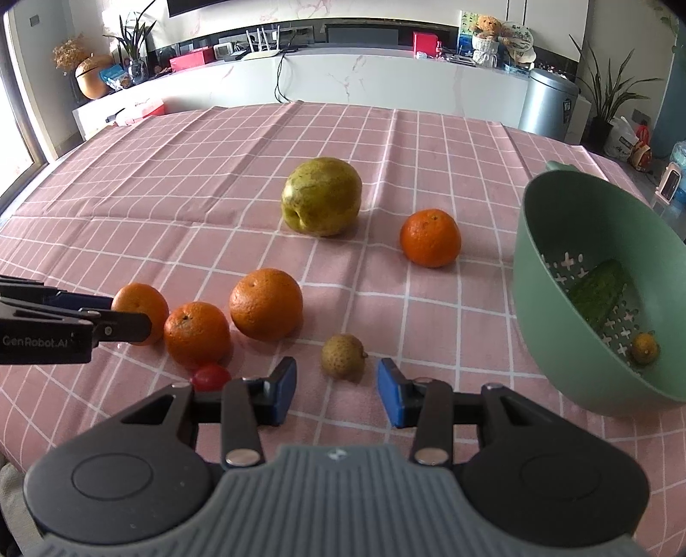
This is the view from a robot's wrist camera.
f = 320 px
Tell which is farther away: the orange at <265, 304> or the pink checked cloth.
Answer:
It would be the pink checked cloth.
Before I pick it up, is the orange at <265, 304> wider than 1.9 cm?
Answer:
yes
What's the as-the-crow-flies distance from the pink checked cloth at <167, 202> to the cucumber at <594, 294>?
Answer:
40.7 cm or so.
